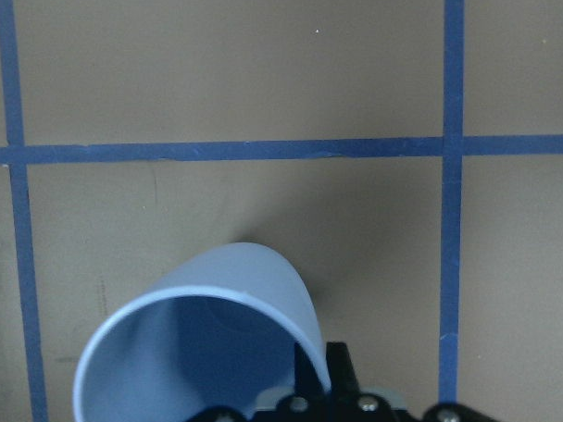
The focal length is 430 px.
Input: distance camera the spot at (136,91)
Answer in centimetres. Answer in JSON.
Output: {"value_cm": 23.1}
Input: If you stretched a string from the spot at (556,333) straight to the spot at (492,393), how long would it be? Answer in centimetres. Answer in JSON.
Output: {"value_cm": 4.8}
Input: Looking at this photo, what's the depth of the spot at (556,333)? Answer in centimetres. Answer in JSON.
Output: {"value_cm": 22.7}
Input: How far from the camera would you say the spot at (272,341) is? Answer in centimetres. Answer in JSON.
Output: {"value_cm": 22.4}
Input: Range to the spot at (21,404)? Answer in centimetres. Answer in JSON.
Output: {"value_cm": 25.7}
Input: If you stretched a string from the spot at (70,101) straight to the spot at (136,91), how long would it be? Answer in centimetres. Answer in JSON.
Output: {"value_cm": 3.7}
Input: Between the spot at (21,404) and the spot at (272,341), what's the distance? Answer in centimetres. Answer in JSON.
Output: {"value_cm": 16.1}
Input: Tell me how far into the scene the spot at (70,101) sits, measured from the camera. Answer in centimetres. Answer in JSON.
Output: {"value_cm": 23.4}
